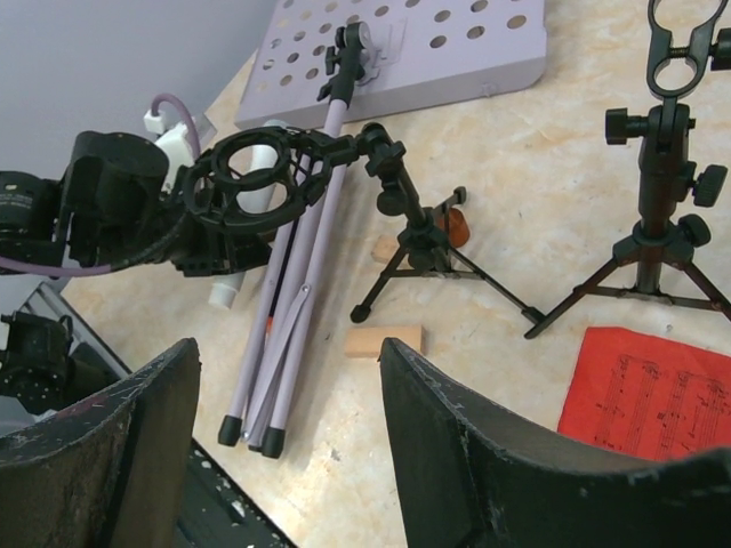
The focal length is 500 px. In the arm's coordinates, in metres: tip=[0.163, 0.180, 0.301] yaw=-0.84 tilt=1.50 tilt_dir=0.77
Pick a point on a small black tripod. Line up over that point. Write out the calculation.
Small black tripod: pixel (660, 244)
Where the gripper would land: (480, 510)
Error right in the image ≈ 0.155 m
Error up in the image ≈ 0.123 m
Image right, in the arm's axes = (cos(yaw), sin(yaw)) = (cos(-0.84), sin(-0.84)) = (0.667, -0.745)
Image up, in the arm's axes = (-sin(yaw), cos(yaw)) = (0.745, 0.667)
Move = error right · image right + error up · image up = 0.155 · (0.667, -0.745) + 0.123 · (0.745, 0.667) = (0.195, -0.033) m
New position = tip + move = (0.163, 0.180) + (0.195, -0.033) = (0.358, 0.147) m
Distance to move = √(0.195² + (-0.033)²) = 0.198 m
Already lined up (within 0.02 m)? 0.198 ≥ 0.02, so no
